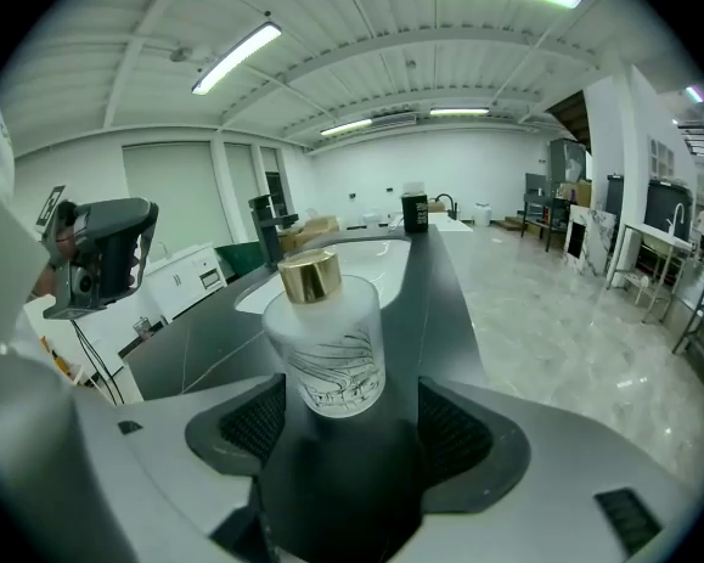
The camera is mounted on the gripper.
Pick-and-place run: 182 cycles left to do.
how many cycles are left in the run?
182 cycles
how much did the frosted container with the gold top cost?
Can't tell from the photo.
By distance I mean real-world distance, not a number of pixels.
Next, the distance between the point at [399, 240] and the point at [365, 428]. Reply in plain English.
The segment joining the point at [399, 240] and the point at [365, 428] has a length of 21.4 in.
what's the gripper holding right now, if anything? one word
Nothing
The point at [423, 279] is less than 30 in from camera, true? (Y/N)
Y
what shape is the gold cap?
It's a short cylinder with a flat top.
